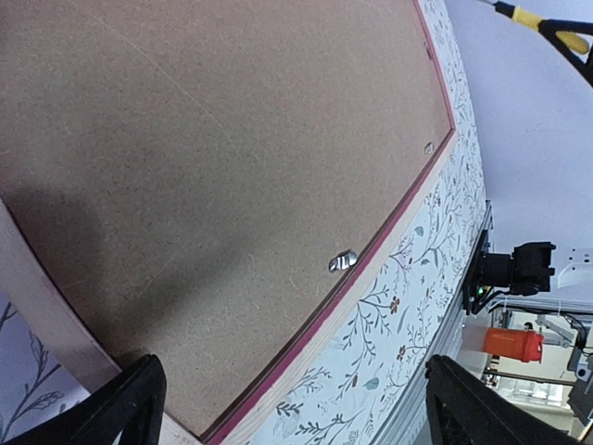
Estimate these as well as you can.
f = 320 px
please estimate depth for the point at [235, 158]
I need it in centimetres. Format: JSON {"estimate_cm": 12.8}
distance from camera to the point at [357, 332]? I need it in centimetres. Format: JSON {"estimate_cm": 22.1}
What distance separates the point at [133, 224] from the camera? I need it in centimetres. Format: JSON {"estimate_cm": 9.7}
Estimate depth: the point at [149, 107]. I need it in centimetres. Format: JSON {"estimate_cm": 10.0}
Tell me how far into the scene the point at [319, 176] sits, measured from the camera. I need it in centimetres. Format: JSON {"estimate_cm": 16.7}
